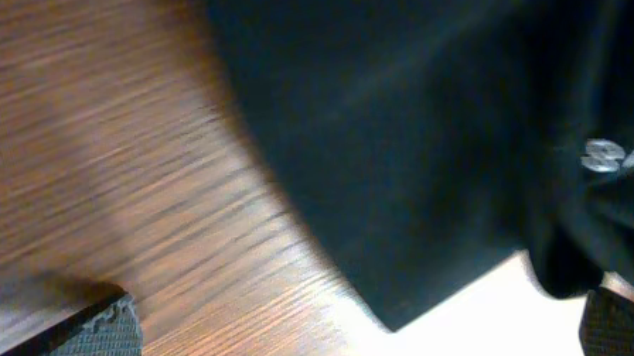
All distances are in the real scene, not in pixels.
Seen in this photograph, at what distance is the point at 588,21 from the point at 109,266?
11.2 cm

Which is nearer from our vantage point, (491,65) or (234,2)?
(234,2)

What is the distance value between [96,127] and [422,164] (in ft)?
0.244

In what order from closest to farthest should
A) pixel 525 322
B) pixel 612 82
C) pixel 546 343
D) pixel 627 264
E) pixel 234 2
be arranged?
pixel 234 2
pixel 612 82
pixel 627 264
pixel 525 322
pixel 546 343

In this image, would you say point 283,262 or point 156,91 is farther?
point 283,262

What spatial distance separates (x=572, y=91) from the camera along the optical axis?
9.9cm

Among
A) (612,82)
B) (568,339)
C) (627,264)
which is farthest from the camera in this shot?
(568,339)

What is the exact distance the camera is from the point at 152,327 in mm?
110

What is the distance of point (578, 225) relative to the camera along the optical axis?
4.56 inches

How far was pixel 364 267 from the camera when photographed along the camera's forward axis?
0.425ft

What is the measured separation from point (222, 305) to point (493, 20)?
0.094m

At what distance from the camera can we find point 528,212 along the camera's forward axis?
0.422ft

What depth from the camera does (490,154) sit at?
0.123m

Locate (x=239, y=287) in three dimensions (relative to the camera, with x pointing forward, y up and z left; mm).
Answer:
(119, -27, 19)

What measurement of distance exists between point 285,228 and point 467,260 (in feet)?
0.207

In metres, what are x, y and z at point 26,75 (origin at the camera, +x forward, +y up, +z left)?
(0.073, 0.016, 0.044)

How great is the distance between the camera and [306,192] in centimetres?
11.0

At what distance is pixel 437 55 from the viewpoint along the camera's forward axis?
9.9 centimetres

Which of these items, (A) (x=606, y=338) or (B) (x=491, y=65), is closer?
(A) (x=606, y=338)

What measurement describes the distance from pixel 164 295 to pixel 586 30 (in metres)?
0.110

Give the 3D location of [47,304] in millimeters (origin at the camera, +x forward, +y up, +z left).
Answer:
(94, -24, 51)

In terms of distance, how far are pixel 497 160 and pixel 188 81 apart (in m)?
0.084

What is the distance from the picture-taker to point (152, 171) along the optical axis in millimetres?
91
